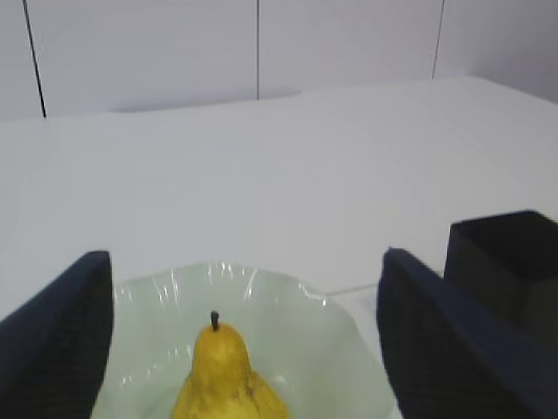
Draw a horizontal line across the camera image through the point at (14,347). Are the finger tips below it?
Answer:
No.
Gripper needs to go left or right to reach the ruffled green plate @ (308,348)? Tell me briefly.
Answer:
Confirmed: right.
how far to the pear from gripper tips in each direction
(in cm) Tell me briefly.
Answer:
About 1.0 cm left, 14.8 cm down and 11.5 cm forward.
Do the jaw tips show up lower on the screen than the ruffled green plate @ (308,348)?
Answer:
No.
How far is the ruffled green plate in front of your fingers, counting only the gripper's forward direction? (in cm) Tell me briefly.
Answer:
18.8 cm forward.
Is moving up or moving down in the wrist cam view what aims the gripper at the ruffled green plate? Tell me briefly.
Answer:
Move down in the image.
